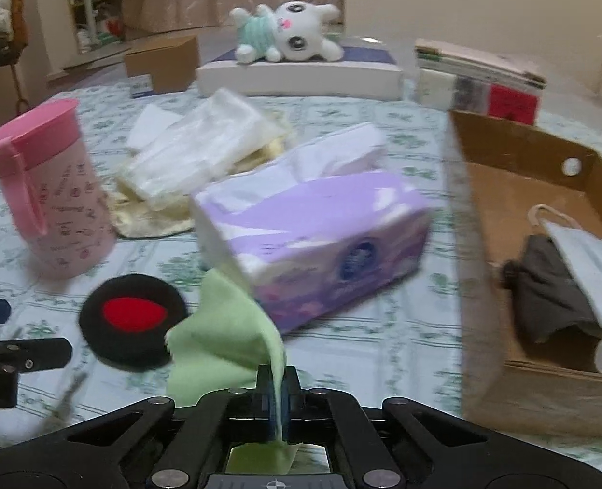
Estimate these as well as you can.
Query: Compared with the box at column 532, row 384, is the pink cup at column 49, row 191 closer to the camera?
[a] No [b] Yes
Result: [a]
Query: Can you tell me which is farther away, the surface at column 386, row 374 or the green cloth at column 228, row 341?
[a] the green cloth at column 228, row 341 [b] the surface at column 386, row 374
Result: [b]
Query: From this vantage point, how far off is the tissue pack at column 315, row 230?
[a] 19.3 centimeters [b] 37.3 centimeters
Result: [a]
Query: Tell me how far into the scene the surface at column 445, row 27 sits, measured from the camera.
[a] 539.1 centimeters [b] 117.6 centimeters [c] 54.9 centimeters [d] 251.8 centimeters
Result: [b]
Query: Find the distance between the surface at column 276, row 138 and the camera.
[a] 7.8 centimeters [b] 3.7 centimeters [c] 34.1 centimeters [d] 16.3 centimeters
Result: [c]
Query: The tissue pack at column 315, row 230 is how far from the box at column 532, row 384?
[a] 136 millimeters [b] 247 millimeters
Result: [a]
